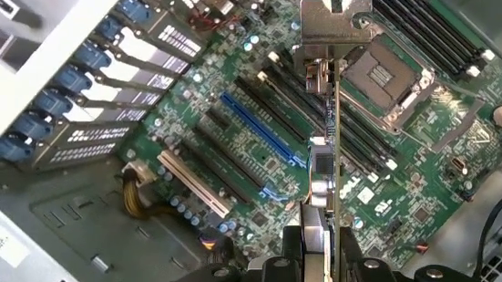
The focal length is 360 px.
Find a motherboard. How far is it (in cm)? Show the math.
Location: (435, 109)
Endpoints: (215, 30), (447, 218)
Apparent size = √((447 - 215)² + (218 - 30)²) = 299 px
Real size ≈ 29.0 cm
Depth = focal length · real size / apparent size = 360 · 29.0 / 299 = 34.9 cm
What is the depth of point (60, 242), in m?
0.223
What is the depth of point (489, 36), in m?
0.329
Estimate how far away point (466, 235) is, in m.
0.356
